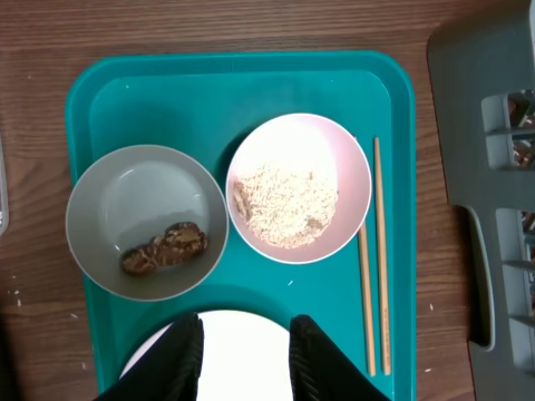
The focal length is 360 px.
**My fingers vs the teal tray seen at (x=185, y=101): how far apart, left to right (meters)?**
Probably 0.053 meters left.

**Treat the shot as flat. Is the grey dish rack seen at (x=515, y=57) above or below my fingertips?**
In the shot, the grey dish rack seen at (x=515, y=57) is above the fingertips.

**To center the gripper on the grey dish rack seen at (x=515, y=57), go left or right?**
Hmm, right.

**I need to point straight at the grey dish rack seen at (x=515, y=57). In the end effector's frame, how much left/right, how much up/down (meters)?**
Move the gripper 0.198 meters right and 0.052 meters up.

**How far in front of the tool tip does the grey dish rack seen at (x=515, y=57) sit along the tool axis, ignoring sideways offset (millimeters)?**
214 millimeters in the pointing direction.

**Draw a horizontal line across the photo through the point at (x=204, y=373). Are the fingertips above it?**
Yes.

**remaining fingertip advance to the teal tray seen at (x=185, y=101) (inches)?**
9.8 inches ahead.

